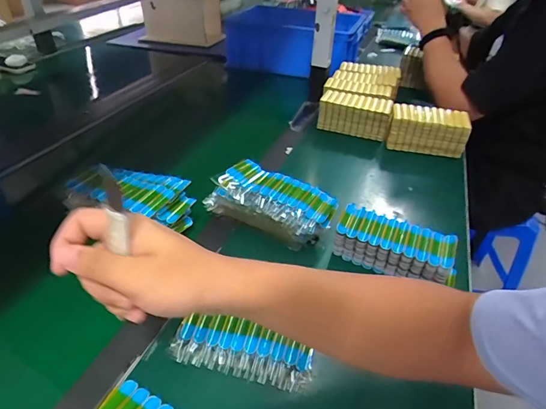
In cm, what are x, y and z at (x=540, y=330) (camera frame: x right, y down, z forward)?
(18.8, 8.9, 26.7)

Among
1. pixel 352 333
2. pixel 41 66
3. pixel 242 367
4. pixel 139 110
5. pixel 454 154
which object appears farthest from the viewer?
pixel 139 110

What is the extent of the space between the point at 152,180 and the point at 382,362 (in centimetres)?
40.6

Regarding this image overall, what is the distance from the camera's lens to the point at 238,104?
1496 millimetres

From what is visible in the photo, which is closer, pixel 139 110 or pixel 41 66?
pixel 41 66

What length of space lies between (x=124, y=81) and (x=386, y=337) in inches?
61.18

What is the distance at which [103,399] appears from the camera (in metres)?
0.38

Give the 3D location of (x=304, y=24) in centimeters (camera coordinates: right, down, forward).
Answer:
(9.1, -52.4, 110.5)

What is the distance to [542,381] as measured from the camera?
27.4 centimetres

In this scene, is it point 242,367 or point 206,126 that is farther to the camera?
point 206,126

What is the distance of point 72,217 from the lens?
0.912ft

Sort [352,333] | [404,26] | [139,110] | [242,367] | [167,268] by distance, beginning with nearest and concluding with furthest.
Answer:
[167,268] → [352,333] → [242,367] → [139,110] → [404,26]

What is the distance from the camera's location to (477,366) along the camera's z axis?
32.7 centimetres

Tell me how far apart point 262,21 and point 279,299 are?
111.1 centimetres

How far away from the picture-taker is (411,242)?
0.54m

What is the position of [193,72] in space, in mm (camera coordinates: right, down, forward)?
(-313, -517, 1493)

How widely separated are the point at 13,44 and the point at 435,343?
4.909 ft

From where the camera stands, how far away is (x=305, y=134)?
87.3 cm

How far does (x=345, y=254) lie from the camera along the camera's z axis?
0.56m

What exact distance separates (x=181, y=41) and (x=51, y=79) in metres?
0.48

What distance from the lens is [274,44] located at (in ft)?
3.90

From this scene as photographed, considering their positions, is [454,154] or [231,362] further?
[454,154]

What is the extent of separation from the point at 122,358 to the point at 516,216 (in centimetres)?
113.5
